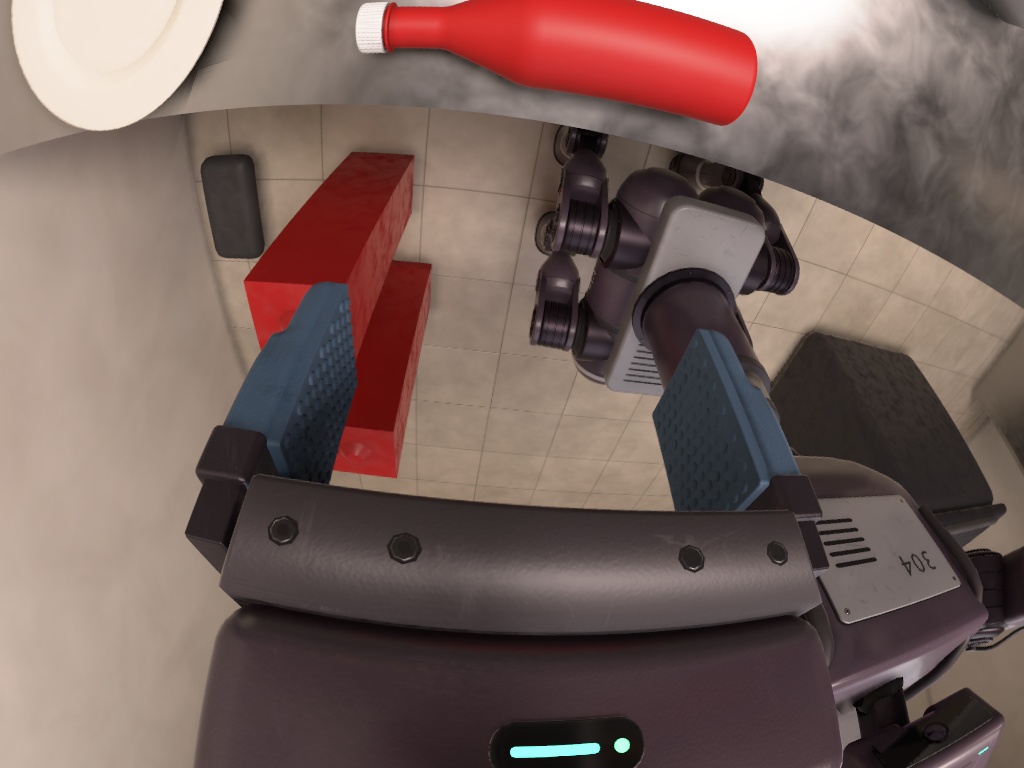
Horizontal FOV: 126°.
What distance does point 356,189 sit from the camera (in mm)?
940

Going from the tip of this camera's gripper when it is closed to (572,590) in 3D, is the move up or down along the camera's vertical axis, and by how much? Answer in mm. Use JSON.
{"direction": "down", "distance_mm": 36}

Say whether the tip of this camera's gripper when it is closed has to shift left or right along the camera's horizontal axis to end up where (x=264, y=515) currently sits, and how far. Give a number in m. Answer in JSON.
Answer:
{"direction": "left", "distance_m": 0.038}

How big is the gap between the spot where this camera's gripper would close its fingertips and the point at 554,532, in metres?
0.07

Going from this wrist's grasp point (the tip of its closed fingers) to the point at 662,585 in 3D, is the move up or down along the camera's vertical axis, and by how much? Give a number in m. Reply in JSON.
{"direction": "down", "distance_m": 0.038}

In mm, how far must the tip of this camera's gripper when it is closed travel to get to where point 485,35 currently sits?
202

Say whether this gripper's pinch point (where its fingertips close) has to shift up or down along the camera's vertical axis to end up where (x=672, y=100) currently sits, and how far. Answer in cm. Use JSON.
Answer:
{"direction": "up", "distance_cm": 16.1}

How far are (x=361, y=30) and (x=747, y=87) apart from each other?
230mm

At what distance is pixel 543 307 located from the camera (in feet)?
2.94

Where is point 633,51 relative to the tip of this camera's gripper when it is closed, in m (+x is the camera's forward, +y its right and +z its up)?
(0.073, 0.065, 0.175)

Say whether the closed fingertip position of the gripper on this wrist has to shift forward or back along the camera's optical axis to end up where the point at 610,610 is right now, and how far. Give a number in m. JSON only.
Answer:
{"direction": "back", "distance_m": 0.073}

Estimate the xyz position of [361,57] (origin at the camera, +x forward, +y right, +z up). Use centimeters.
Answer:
(25.7, -10.5, 22.8)

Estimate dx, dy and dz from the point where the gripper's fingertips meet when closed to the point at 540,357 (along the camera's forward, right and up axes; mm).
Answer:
(1551, 101, 88)

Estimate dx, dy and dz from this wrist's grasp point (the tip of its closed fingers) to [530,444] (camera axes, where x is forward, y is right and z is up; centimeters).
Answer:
(192.6, 8.0, -27.7)

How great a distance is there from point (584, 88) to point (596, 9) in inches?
1.99

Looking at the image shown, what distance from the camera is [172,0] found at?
19.2 cm

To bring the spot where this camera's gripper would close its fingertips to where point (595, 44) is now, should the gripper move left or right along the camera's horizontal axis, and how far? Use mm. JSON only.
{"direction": "right", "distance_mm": 43}

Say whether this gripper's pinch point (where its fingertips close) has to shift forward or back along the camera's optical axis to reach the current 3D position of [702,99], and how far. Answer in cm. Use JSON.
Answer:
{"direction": "forward", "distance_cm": 9.4}

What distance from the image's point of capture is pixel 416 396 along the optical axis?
182.9cm
